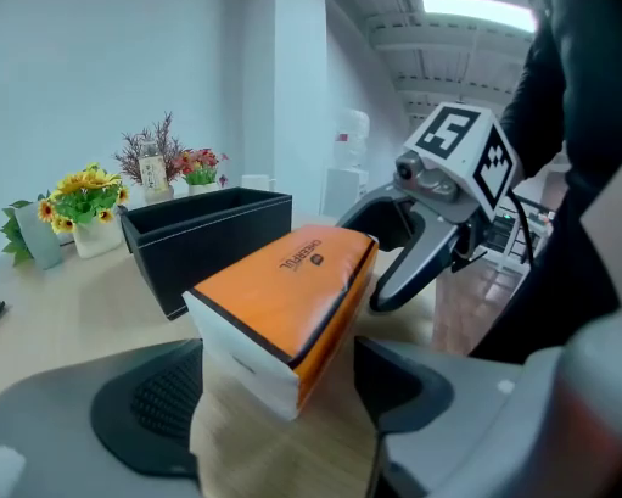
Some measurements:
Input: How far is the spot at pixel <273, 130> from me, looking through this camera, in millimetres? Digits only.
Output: 830
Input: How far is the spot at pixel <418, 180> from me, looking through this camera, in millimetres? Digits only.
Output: 164
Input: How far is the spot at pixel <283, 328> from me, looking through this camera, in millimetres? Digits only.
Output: 74
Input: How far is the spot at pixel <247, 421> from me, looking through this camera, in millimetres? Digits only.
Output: 90
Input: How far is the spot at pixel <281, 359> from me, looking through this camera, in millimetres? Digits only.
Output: 70
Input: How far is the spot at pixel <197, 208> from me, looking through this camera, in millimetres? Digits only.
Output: 251
